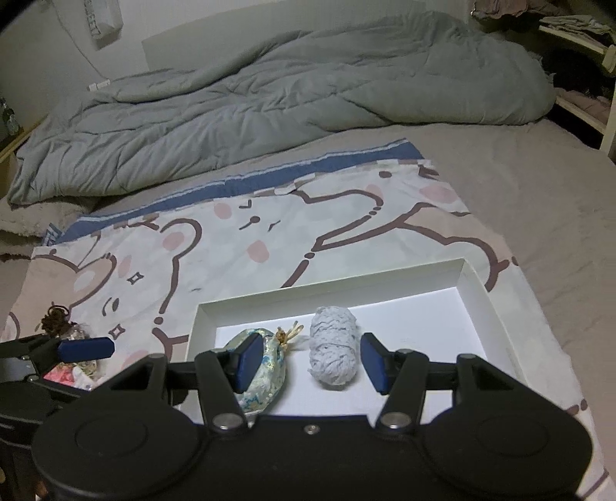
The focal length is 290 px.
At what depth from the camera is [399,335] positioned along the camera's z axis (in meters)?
0.301

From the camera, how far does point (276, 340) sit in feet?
0.916

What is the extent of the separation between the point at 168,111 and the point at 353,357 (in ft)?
2.722

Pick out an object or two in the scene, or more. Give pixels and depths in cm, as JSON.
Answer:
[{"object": "bear-print cloth", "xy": [238, 247], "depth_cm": 43.1}]

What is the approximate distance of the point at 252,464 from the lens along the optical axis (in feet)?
0.142

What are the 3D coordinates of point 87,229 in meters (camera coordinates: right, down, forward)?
(-0.532, -0.092, 0.515)

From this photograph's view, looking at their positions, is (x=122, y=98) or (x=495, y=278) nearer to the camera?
(x=495, y=278)

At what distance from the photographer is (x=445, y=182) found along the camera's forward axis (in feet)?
1.514

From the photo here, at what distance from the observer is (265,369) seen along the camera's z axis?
26.1 centimetres

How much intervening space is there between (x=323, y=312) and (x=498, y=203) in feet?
1.293

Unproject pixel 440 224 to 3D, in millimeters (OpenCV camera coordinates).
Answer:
(182, -64, 384)

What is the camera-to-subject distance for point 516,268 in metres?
0.299

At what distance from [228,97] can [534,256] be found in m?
0.854

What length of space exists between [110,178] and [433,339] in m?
0.789

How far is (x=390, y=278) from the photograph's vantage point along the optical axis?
31.1cm

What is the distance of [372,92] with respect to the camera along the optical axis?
0.618 m

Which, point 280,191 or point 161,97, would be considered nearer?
point 280,191

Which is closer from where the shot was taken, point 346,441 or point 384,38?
point 346,441
